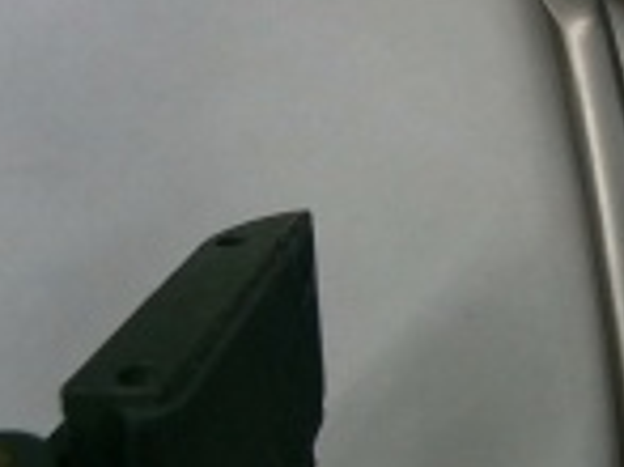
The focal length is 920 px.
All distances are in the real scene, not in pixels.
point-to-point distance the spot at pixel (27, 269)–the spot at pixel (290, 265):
2.8 inches.
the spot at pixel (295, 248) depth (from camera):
3.7 inches.
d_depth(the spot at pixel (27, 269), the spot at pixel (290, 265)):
2.4 inches.
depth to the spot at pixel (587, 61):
5.6 inches.
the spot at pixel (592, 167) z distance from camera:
5.6 inches.
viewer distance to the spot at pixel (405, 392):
5.6 inches.
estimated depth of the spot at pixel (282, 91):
6.0 inches.
